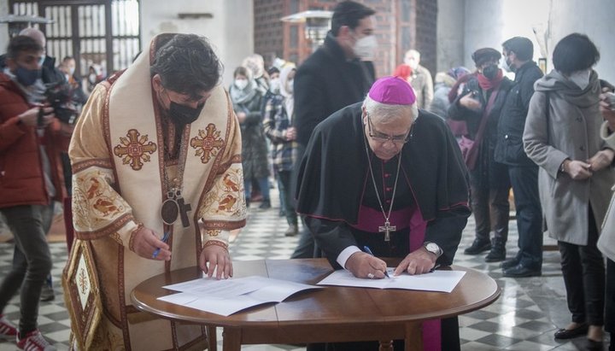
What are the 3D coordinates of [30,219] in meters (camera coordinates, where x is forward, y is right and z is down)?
(4.30, -1.50, 0.24)

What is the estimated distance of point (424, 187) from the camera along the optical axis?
9.84 feet

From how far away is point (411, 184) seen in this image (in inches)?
119

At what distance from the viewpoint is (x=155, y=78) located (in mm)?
2750

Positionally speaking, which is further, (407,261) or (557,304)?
(557,304)

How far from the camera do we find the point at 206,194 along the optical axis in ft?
9.68

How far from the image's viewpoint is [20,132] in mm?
4371

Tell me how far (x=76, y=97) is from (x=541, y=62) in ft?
19.4

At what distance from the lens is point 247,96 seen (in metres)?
9.42

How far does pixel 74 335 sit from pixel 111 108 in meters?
0.88

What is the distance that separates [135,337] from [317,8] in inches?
484

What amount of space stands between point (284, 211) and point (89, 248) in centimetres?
637

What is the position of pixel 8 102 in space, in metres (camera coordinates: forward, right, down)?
(4.44, -1.67, -0.41)

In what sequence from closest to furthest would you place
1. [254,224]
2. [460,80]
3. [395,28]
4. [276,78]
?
1. [460,80]
2. [254,224]
3. [276,78]
4. [395,28]

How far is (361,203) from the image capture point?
10.1ft

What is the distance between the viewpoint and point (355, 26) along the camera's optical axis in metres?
4.49

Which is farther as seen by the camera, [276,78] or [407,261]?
[276,78]

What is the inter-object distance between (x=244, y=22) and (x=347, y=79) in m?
10.8

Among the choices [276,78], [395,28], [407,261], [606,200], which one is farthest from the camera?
[395,28]

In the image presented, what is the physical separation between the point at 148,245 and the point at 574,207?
2.74m

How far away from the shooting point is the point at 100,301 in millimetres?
2814

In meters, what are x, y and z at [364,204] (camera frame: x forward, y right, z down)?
(3.09, 0.22, 0.11)

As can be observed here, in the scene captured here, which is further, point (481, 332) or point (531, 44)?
point (531, 44)
